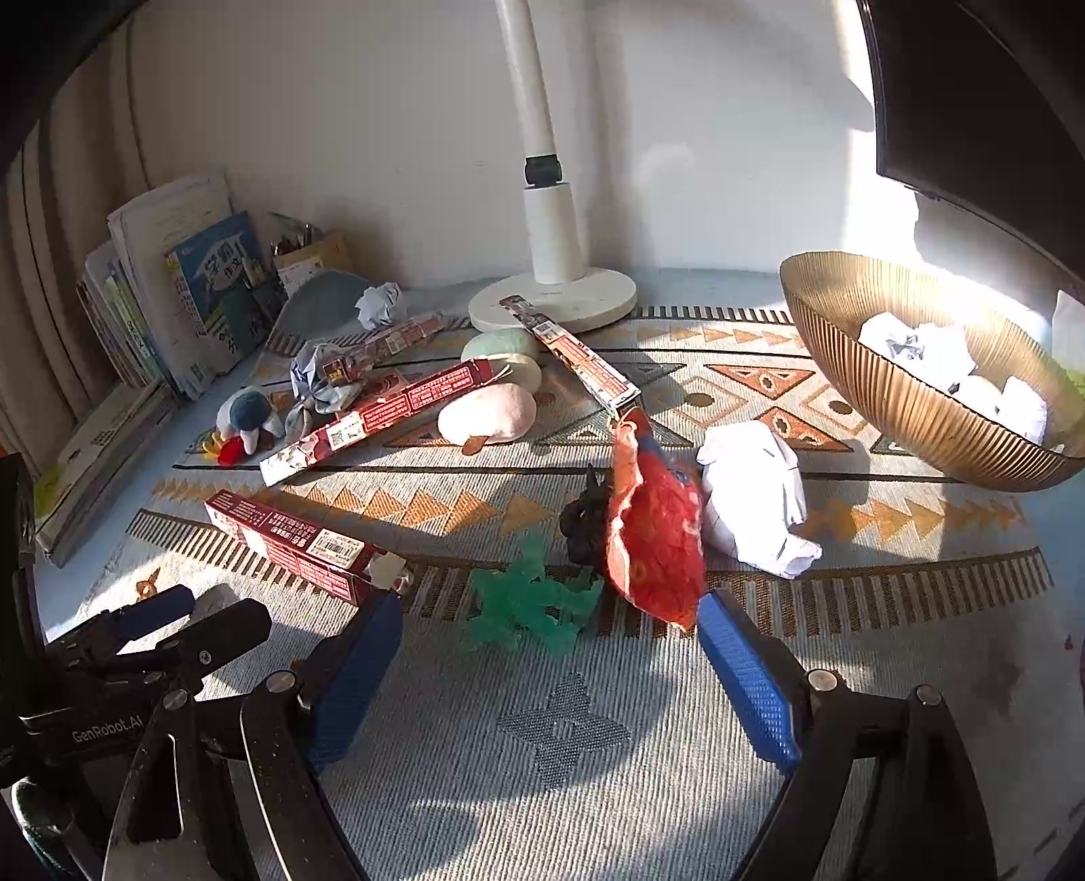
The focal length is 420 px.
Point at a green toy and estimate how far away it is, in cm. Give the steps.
Pixel: (529, 604)
Edges: (471, 587), (597, 598)
Apparent span = √((597 - 471)² + (598 - 587)²) = 126 px
True span ≈ 4.8 cm
Depth = focal length · true span / apparent span = 420 · 4.8 / 126 = 16.0 cm
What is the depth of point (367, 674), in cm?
8.3
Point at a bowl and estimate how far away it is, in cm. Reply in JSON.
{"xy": [902, 400], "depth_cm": 13.4}
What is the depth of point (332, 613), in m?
0.17
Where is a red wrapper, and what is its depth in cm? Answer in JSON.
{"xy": [655, 536], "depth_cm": 14.0}
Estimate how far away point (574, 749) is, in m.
0.12
